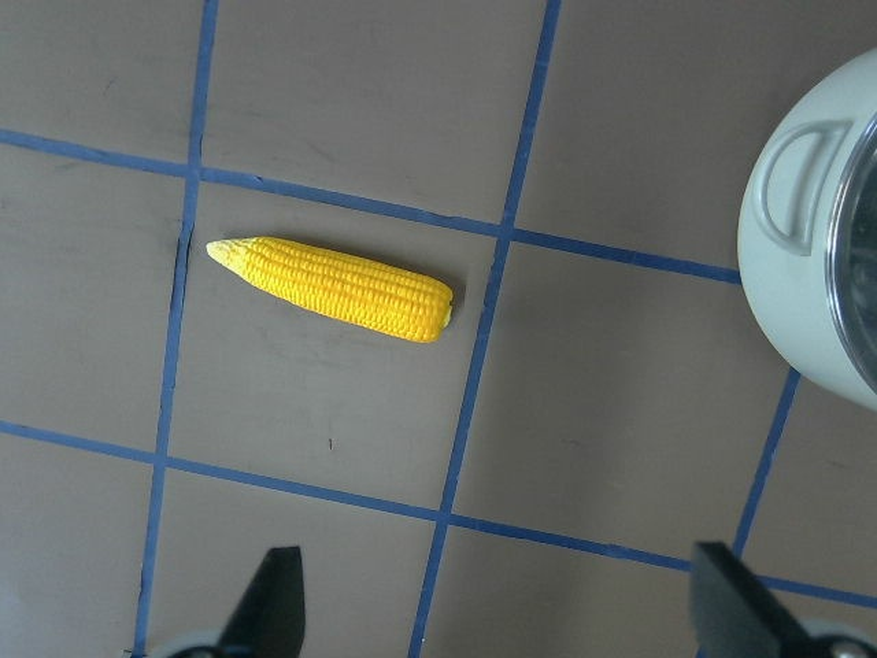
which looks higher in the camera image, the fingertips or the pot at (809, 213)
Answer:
In the camera image, the pot at (809, 213) appears higher than the fingertips.
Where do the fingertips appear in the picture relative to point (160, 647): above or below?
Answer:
In the picture, the fingertips are above point (160, 647).
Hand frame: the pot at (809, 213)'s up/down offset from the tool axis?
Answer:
Looks like 103 millimetres up.
